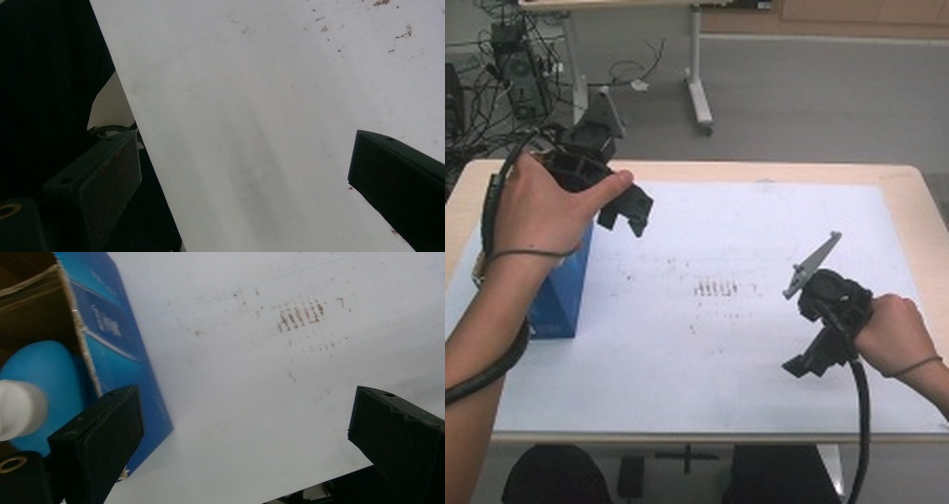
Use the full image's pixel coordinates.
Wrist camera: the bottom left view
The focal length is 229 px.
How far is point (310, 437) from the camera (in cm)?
32.5
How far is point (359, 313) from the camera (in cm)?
33.0
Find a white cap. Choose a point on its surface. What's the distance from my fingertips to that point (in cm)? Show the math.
Where the fingertips would meet: at (241, 393), depth ~ 11.4 cm
White cap: at (18, 410), depth ~ 12.1 cm
Ahead = object depth - fingertip depth = 12.1 - 11.4 = 0.7 cm
Right of the fingertips ~ -11.9 cm
Down from the fingertips ~ 1.0 cm
Distance = sqrt(ahead**2 + right**2 + down**2) = sqrt(0.7**2 + (-11.9)**2 + 1.0**2) = 12.0 cm
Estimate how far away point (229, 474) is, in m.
0.320
